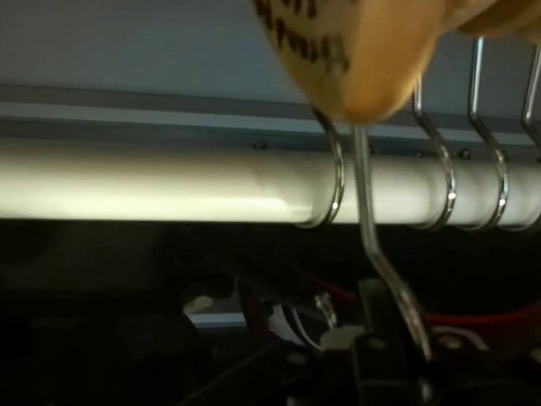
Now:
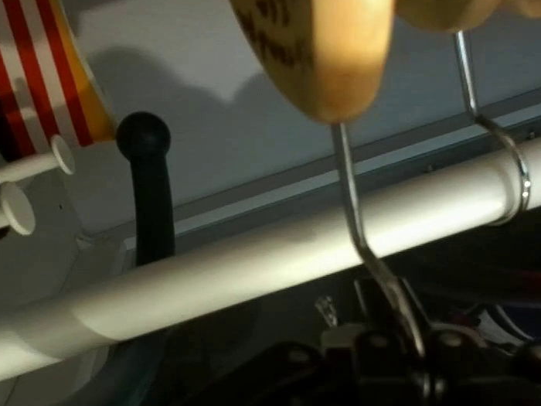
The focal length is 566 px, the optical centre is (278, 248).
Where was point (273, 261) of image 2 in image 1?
[50, 184]
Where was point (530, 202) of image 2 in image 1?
[338, 215]
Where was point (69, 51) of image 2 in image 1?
out of view
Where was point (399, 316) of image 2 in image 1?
on the gripper
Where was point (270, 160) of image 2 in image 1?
[124, 75]
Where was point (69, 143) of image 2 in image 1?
out of view
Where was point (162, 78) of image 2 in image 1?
out of view
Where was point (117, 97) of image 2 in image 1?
out of view
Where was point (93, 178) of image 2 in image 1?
out of view
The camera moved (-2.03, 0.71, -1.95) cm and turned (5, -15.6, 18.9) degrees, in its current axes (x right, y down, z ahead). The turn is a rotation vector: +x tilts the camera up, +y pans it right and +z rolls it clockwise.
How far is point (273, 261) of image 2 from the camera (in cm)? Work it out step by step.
Same point in image 1: (50, 184)
Lens distortion: small
With the camera's turn undone = (50, 184) rotated by (-5, 15.6, -18.9) degrees = (213, 283)
Shift in x = 213 - 273 = -60 px
Pixels from centre = 213 - 278 = -65 px
Depth = (focal length * move right - pixels from centre * move ahead) / shift = (566 * (-2.03) - (-65) * (-1.95)) / (-60) = (-1148.98 - 126.75) / (-60) = -1275.73 / (-60) = 21.3 cm
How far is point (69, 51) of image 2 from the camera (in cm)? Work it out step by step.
Same point in image 1: out of view, so can't triangulate
Depth ≈ 28.5 cm
